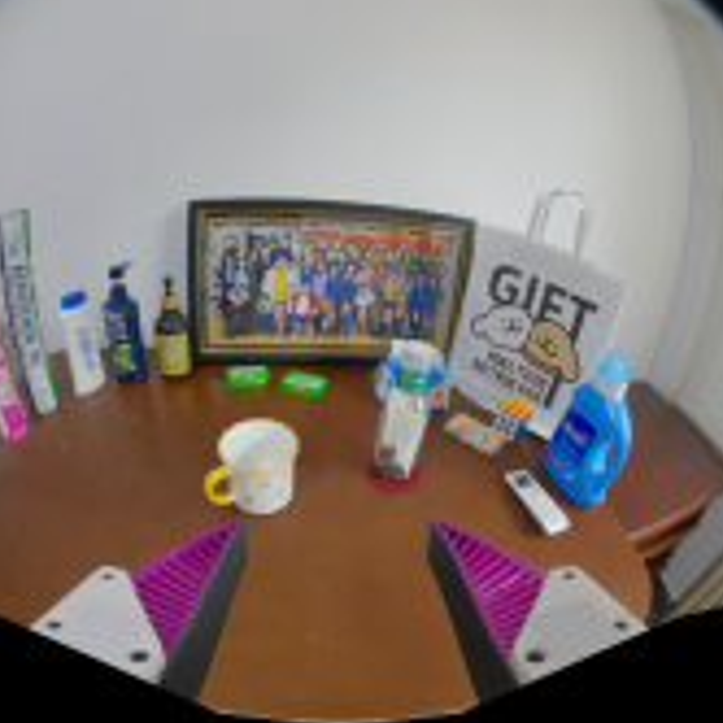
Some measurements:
How far away from the viewer does the surface at x=446, y=219 sit? Tell me briefly. -> 29.7 inches, roughly.
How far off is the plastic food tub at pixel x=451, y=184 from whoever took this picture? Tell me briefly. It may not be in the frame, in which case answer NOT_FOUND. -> NOT_FOUND
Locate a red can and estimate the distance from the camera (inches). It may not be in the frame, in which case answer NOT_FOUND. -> NOT_FOUND
Let me know the depth of the blue bottle at pixel x=590, y=433. Tell me briefly. It may not be in the frame, in which case answer NOT_FOUND. -> 19.6 inches from the camera.
Looking at this photo, is the surface at x=341, y=550 farther from the camera than the surface at x=354, y=137? Write 1 for yes and 0 for no. -> 0
How much more distant from the viewpoint is the surface at x=150, y=424 than the brown wooden table at pixel x=333, y=594? Tell me briefly. It may not be in the frame, in which case answer NOT_FOUND. -> It's 8.0 inches farther away.
Locate the white gift bag and estimate the distance from the camera (inches). It may not be in the frame, in which case answer NOT_FOUND. -> x=537, y=333, 24.9 inches
